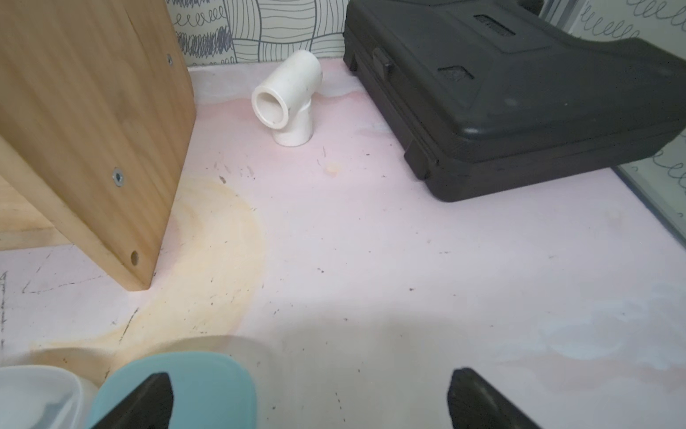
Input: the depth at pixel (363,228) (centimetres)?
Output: about 21.4 cm
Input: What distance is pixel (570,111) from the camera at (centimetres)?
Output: about 20.0 cm
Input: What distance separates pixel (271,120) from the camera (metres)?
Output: about 0.238 m
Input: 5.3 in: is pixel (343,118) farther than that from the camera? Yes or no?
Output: yes
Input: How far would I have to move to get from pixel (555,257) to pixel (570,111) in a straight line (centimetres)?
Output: about 8.5 cm
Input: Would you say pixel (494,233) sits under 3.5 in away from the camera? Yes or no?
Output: no
